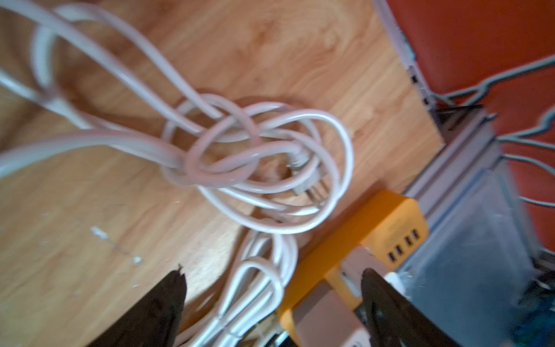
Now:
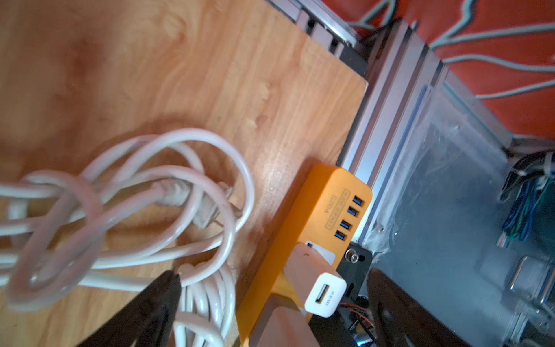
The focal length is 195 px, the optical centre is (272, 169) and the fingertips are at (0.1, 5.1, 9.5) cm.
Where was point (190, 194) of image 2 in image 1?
[309, 161]
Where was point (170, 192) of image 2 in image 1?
[301, 151]
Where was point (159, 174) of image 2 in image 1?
[292, 136]
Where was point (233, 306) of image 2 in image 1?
[291, 272]
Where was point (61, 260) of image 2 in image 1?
[228, 164]
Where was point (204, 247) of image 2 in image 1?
[290, 211]
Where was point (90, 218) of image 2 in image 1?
[253, 143]
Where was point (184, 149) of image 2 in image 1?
[312, 127]
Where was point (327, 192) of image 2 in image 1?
[396, 214]
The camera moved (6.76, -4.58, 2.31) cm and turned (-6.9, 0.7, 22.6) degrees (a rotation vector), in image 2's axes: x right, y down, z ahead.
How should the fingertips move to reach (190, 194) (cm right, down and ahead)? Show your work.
In image 1: (309, 161)
Lens distortion: small
With the camera's turn undone = (309, 161) rotated by (6.9, -0.7, -22.6) degrees = (297, 124)
Shift in x = 297 - 190 = 107 px
Pixels from centre = 297 - 272 = 25 px
Depth = (focal length × move right - pixels from centre × move ahead) / shift = (195 × 6.76 - 25 × 2.31) / 107 = (1318.2 - 57.75) / 107 = 1260.45 / 107 = 11.8 cm
Right of the camera = (x - centre x) × depth / focal length = (190 - 272) × 11.8 / 195 = -5.0 cm
Down from the camera = (y - centre y) × depth / focal length = (194 - 169) × 11.8 / 195 = 1.5 cm
Offset = (right, down, depth) - fingertips = (-5.0, 1.5, 11.8) - (0.1, 5.1, 9.5) = (-5.1, -3.6, 2.3) cm
Would closing now pinch that exact spot? no
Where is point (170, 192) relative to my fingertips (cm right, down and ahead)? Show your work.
In image 1: (301, 151)
Lens distortion: small
With the camera's turn undone = (301, 151) rotated by (6.9, -0.7, -22.6) degrees = (285, 118)
Shift in x = 285 - 170 = 115 px
Pixels from centre = 285 - 272 = 13 px
Depth = (focal length × move right - pixels from centre × move ahead) / shift = (195 × 6.76 - 13 × 2.31) / 115 = (1318.2 - 30.03) / 115 = 1288.17 / 115 = 11.2 cm
Right of the camera = (x - centre x) × depth / focal length = (170 - 272) × 11.2 / 195 = -5.9 cm
Down from the camera = (y - centre y) × depth / focal length = (192 - 169) × 11.2 / 195 = 1.3 cm
Offset = (right, down, depth) - fingertips = (-5.9, 1.3, 11.2) - (0.1, 5.1, 9.5) = (-6.0, -3.8, 1.7) cm
Would closing now pinch that exact spot? no
